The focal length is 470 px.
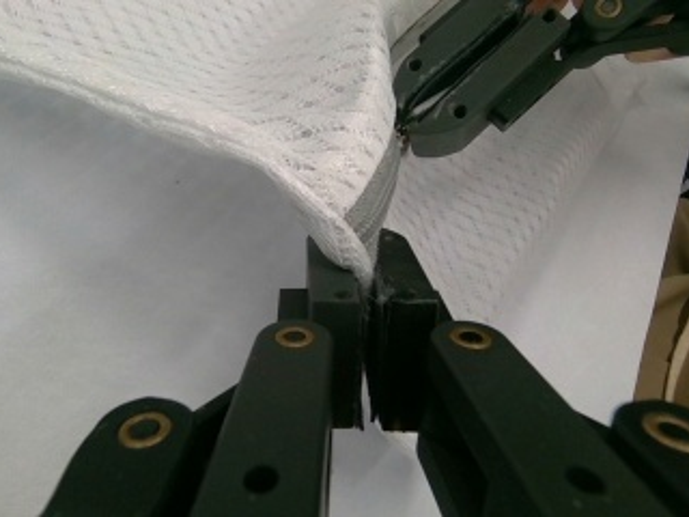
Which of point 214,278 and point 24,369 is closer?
point 24,369

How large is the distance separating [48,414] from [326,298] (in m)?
0.073

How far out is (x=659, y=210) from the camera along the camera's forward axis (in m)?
0.246

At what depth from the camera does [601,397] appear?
0.612 feet

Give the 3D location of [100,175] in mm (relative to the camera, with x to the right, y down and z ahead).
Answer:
(-67, -23, 122)

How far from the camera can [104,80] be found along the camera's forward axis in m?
0.097

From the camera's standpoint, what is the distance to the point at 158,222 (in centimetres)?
12.6

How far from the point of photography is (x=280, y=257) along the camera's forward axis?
0.140 meters

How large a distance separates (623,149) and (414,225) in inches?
5.82

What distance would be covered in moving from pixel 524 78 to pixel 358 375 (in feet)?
0.267

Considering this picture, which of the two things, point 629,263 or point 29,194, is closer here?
point 29,194

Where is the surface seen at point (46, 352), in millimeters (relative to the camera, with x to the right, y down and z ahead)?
(-70, 22, 104)

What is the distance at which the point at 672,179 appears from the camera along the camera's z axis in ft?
0.857

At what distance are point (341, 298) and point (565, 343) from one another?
13.6 centimetres

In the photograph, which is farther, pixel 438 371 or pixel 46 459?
pixel 46 459

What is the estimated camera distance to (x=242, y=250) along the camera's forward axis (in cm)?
13.5

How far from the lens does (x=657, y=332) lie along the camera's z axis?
0.277m
